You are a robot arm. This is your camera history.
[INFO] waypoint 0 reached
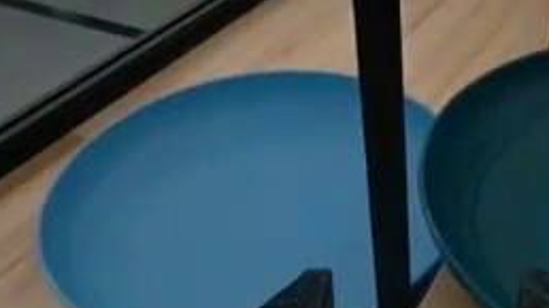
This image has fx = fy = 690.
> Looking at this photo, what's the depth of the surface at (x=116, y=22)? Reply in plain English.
I'd say 2.637 m.
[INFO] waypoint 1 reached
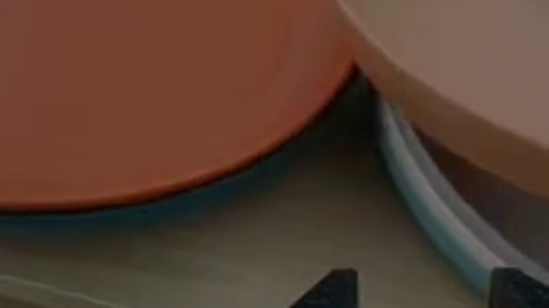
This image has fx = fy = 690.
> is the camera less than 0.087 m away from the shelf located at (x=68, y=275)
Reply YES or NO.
NO
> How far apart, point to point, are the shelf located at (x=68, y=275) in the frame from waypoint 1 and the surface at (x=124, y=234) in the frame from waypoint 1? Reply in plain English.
Approximately 0.019 m.
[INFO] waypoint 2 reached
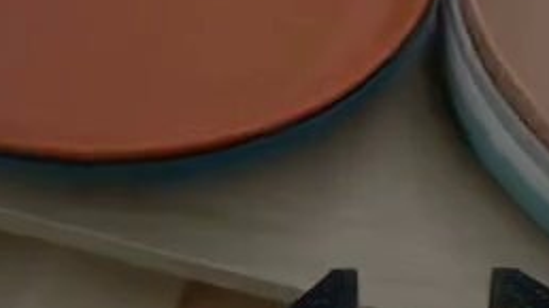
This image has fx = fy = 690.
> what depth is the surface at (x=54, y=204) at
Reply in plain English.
0.198 m, roughly.
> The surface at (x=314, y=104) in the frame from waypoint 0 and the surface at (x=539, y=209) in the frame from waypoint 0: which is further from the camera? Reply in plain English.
The surface at (x=314, y=104) in the frame from waypoint 0 is further away.
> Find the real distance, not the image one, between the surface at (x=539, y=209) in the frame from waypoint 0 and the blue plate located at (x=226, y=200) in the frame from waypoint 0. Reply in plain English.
0.163 m or so.
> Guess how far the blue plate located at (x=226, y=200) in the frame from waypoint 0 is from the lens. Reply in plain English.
0.356 m or so.
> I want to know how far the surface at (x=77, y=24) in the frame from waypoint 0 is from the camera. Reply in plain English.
The depth is 2.607 m.
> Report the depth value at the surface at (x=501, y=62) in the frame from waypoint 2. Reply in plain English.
0.183 m from the camera.
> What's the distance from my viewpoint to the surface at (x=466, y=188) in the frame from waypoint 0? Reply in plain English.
The surface at (x=466, y=188) in the frame from waypoint 0 sits about 0.253 m away.
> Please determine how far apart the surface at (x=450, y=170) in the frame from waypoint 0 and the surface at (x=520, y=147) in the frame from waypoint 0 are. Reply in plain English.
I get 0.040 m.
